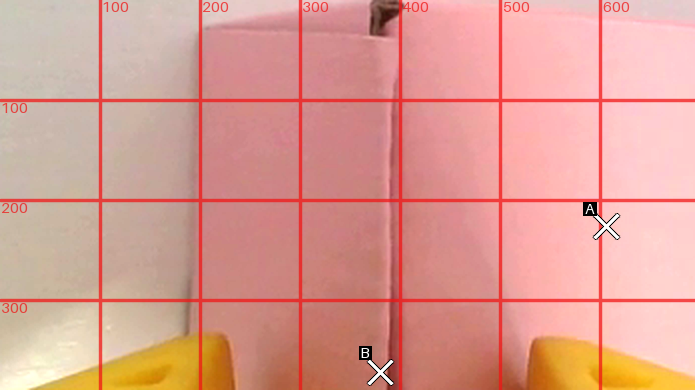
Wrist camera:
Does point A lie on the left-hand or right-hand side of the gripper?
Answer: Right.
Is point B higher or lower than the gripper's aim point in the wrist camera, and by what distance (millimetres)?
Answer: 9 mm up.
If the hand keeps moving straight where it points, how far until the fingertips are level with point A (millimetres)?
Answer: 12 mm.
